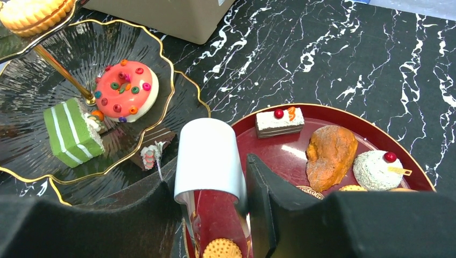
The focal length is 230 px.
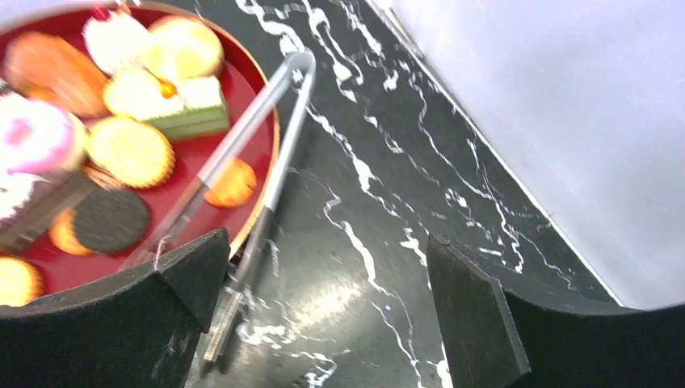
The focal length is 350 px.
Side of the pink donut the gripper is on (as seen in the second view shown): right
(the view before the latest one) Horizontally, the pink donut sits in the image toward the left.
